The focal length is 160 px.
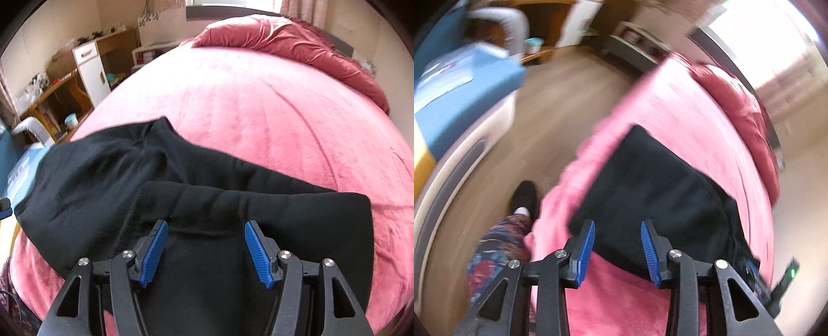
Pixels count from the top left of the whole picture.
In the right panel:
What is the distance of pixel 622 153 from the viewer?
21.7 centimetres

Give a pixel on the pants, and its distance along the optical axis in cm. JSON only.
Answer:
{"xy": [647, 191], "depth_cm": 21.0}

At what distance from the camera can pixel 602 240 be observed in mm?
166

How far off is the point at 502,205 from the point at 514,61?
1.743ft

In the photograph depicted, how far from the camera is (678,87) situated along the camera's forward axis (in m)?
0.530

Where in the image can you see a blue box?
(447, 77)

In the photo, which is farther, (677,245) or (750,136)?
(750,136)

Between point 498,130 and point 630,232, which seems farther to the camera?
point 498,130

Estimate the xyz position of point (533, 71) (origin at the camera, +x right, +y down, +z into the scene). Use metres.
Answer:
(-0.567, -0.738, 0.776)

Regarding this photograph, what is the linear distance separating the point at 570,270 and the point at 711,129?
63.1 centimetres

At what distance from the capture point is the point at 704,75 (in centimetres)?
77.3

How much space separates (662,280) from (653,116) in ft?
1.139

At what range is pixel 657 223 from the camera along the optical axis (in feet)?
0.654

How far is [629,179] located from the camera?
0.206 metres

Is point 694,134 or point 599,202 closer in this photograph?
point 599,202

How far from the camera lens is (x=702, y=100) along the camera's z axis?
2.103ft

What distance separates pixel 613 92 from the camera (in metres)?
1.064

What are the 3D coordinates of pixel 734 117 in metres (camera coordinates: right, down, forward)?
(0.866, -0.463, 0.866)

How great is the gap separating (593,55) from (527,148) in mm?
1230
